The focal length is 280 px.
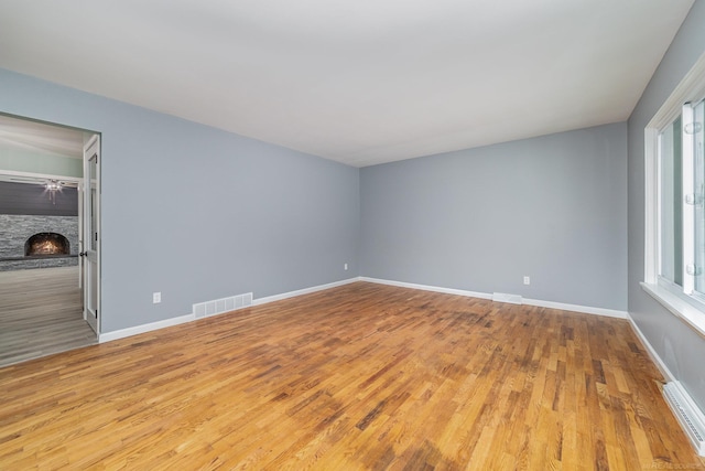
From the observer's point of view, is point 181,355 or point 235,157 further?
point 235,157

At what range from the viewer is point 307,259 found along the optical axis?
5.07 m

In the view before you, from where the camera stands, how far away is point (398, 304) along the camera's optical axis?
4.26m

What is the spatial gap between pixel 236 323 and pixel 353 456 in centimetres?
247

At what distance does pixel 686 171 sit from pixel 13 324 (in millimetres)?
6699

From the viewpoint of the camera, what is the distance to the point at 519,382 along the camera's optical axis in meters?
2.09

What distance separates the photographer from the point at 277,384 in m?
2.08

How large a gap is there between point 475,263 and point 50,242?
11.4 meters

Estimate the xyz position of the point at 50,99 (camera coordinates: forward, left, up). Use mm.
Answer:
(2570, 2799, 1254)

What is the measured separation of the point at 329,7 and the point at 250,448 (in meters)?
2.53

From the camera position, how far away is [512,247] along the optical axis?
14.2 ft

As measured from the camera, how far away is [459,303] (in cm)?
427

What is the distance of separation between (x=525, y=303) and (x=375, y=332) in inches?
102

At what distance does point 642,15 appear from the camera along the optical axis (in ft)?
5.72

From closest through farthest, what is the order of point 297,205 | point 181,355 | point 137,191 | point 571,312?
point 181,355
point 137,191
point 571,312
point 297,205

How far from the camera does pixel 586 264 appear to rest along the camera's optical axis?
149 inches

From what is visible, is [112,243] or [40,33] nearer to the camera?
[40,33]

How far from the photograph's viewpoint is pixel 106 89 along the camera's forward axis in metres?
2.71

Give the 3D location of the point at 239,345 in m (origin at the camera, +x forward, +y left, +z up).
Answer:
(2.78, 1.13, -1.10)

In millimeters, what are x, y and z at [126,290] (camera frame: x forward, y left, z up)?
(2994, 2441, -594)

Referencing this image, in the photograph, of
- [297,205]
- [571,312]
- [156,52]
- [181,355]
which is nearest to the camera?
[156,52]

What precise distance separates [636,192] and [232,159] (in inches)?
195
